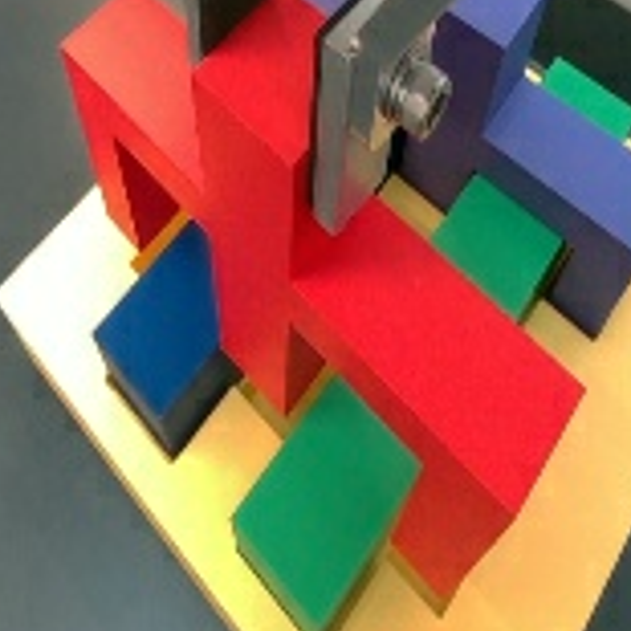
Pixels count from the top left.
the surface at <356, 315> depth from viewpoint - 15.6 centimetres
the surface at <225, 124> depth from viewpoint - 14.0 centimetres
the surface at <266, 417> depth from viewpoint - 25.7 centimetres
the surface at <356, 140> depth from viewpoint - 12.5 centimetres
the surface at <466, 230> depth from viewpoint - 24.3 centimetres
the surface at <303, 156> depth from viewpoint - 13.3 centimetres
